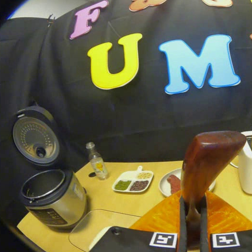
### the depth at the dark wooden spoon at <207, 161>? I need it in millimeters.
Approximately 72 millimeters

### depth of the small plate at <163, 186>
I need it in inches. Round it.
Approximately 20 inches

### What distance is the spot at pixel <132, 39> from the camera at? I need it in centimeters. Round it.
Approximately 73 centimeters

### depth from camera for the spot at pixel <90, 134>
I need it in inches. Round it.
Approximately 37 inches

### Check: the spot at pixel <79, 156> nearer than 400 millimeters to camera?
No

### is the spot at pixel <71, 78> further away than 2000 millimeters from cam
No

